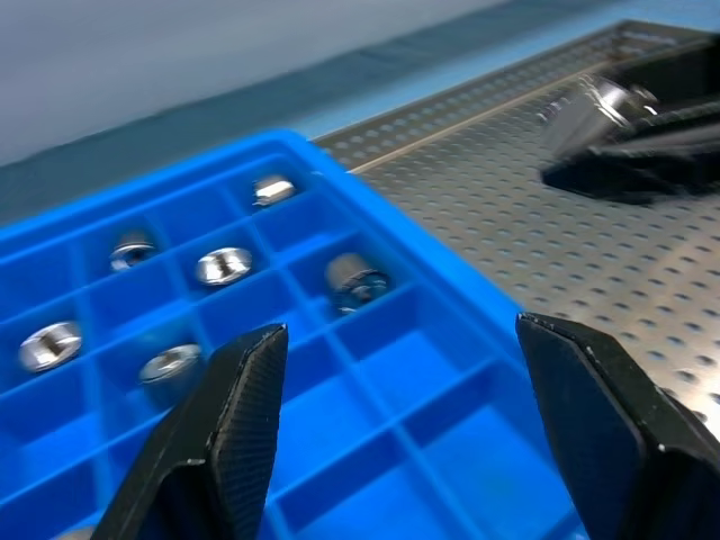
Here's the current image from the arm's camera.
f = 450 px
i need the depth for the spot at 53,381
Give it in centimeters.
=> 20.2
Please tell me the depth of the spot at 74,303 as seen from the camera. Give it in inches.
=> 9.1
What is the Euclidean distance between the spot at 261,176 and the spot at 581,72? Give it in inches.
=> 16.6
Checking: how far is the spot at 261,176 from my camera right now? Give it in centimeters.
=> 30.6
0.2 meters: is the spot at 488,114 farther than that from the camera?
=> yes
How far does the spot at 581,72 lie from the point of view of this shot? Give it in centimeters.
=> 51.3
